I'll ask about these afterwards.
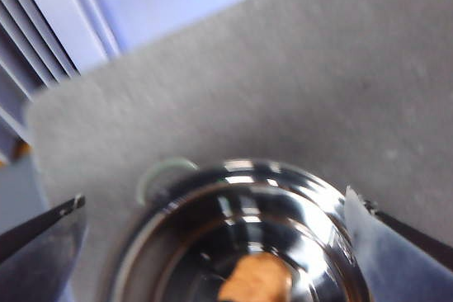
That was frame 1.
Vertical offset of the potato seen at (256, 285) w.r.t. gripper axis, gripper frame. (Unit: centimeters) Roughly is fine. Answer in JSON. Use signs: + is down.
{"down_cm": 17}
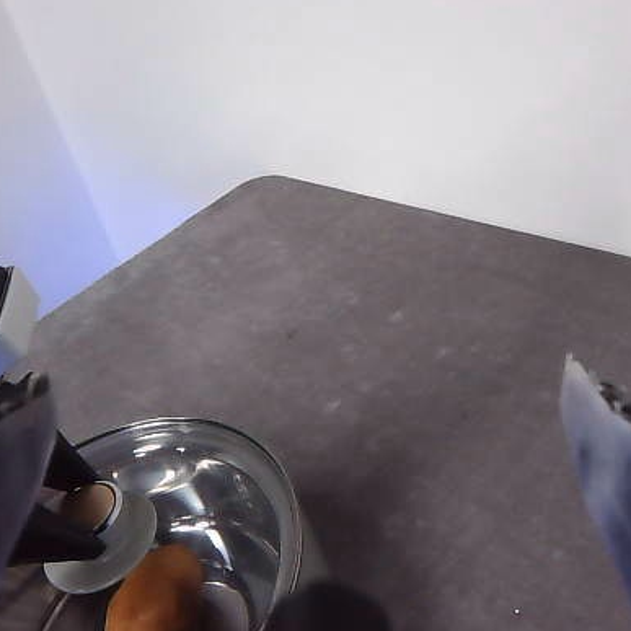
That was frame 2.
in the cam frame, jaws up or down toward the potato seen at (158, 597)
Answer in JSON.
{"result": "down"}
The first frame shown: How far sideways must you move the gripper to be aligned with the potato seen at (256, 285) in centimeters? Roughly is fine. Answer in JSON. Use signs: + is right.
{"right_cm": 3}
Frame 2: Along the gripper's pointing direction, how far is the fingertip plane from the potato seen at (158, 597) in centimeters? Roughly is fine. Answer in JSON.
{"result_cm": 25}
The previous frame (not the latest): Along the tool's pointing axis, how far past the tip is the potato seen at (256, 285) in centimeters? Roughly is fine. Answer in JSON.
{"result_cm": 14}
